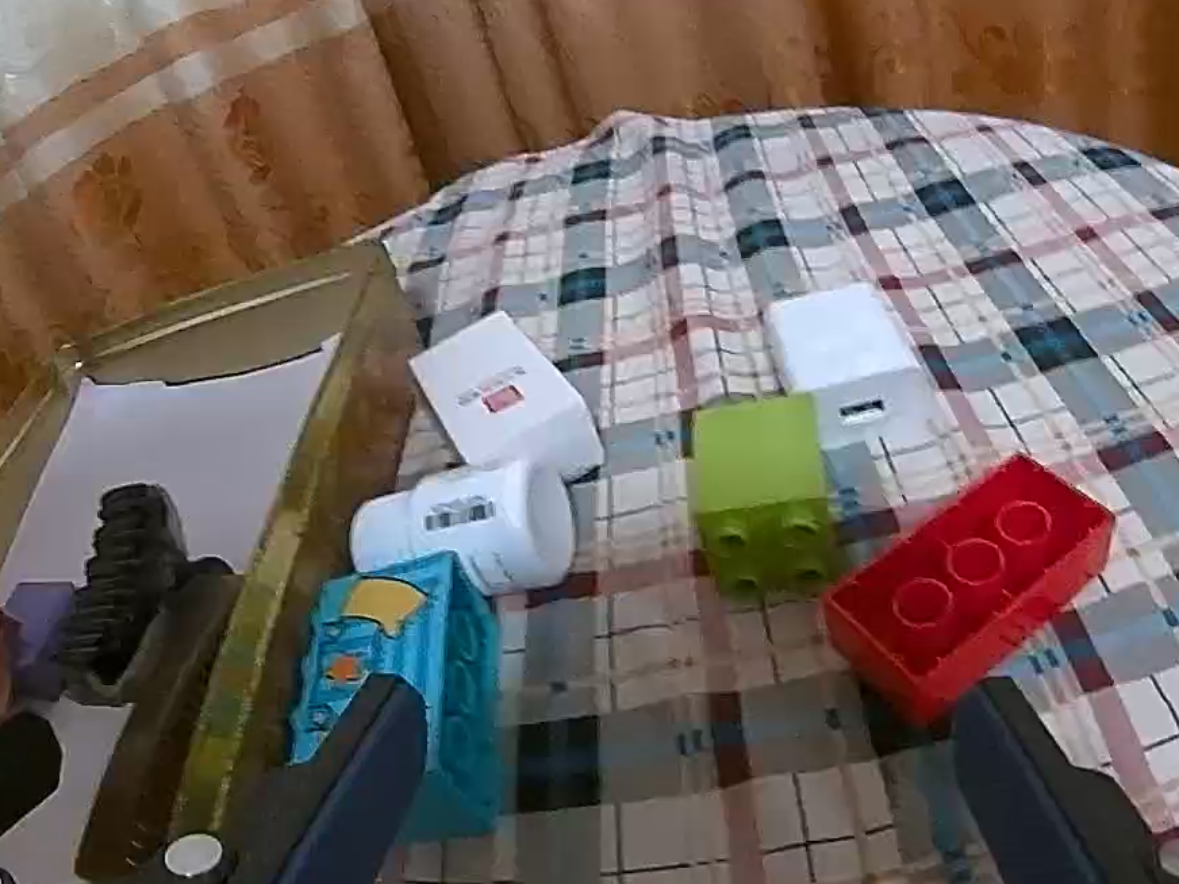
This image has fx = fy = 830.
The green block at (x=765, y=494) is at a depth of 0.190 m.
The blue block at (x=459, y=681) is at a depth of 0.179 m.
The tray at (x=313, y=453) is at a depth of 0.217 m.
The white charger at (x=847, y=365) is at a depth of 0.232 m.
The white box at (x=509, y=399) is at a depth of 0.252 m.
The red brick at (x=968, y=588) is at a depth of 0.168 m.
